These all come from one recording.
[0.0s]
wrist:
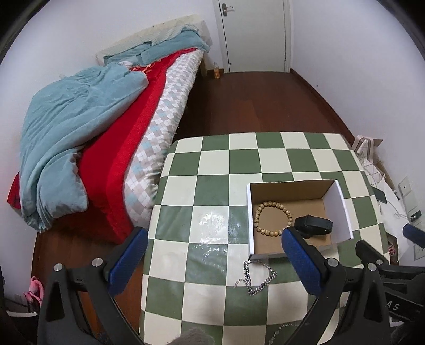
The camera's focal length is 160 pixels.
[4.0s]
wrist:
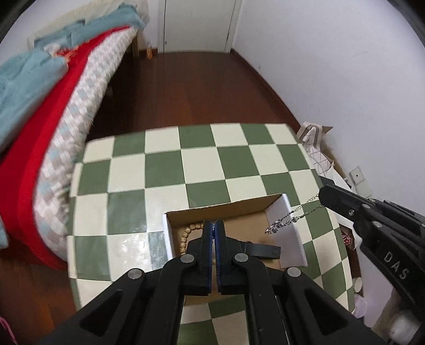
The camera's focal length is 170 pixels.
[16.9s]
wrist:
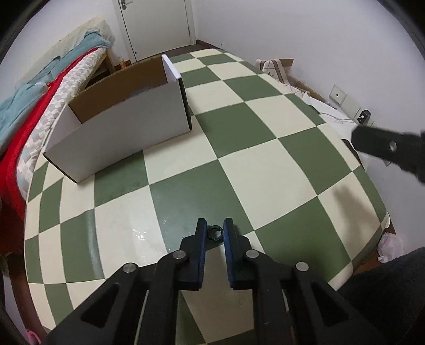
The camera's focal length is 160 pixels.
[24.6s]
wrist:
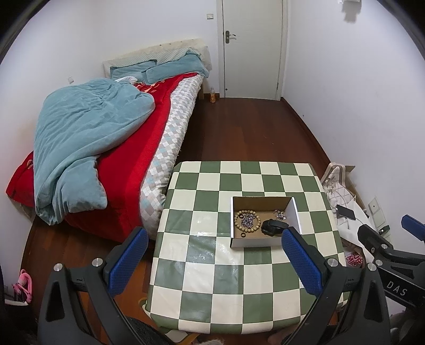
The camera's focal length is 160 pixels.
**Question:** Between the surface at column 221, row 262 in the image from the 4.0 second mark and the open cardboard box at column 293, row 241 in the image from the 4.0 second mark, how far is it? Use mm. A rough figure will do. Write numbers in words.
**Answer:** one hundred ninety-one millimetres

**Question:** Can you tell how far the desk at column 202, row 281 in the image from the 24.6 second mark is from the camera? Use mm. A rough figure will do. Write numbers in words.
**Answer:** three hundred fifty millimetres

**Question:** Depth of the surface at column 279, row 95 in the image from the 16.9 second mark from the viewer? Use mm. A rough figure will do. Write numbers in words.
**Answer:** two hundred twenty-four millimetres

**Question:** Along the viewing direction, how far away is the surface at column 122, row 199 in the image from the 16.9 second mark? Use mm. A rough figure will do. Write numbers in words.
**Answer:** one hundred fifty-two millimetres

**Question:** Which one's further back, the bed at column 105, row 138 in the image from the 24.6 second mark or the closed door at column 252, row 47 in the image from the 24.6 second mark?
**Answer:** the closed door

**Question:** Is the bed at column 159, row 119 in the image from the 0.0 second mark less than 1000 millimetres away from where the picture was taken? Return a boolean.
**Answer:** true

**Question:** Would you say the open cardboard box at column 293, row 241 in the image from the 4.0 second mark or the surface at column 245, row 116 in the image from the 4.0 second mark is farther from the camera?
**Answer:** the surface at column 245, row 116 in the image from the 4.0 second mark

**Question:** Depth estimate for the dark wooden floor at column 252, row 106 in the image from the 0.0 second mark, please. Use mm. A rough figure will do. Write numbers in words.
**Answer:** one thousand three hundred thirteen millimetres

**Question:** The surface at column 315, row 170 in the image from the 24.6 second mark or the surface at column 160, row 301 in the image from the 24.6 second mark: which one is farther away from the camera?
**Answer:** the surface at column 315, row 170 in the image from the 24.6 second mark

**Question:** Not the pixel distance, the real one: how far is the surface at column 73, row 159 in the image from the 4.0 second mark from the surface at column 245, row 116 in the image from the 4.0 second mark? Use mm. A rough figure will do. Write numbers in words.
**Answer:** one thousand eighty-two millimetres

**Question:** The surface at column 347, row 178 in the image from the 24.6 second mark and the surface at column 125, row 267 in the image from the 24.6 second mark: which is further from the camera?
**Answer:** the surface at column 347, row 178 in the image from the 24.6 second mark

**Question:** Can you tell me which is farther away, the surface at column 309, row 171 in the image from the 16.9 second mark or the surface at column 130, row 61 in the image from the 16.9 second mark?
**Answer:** the surface at column 130, row 61 in the image from the 16.9 second mark

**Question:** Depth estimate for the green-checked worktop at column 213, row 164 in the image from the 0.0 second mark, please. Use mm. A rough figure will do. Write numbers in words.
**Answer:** four hundred two millimetres

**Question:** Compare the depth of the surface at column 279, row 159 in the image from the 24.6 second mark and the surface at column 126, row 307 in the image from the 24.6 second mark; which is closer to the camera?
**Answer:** the surface at column 126, row 307 in the image from the 24.6 second mark

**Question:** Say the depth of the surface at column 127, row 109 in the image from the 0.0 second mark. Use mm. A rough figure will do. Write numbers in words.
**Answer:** five hundred seventy-seven millimetres

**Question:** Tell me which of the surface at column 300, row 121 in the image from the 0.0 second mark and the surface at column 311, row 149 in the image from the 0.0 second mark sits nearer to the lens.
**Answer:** the surface at column 311, row 149 in the image from the 0.0 second mark

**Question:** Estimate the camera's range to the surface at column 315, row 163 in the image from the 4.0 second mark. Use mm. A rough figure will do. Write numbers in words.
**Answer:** seven hundred thirty-five millimetres

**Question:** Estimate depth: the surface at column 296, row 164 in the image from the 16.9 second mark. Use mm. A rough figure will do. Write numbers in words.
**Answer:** one hundred sixty millimetres

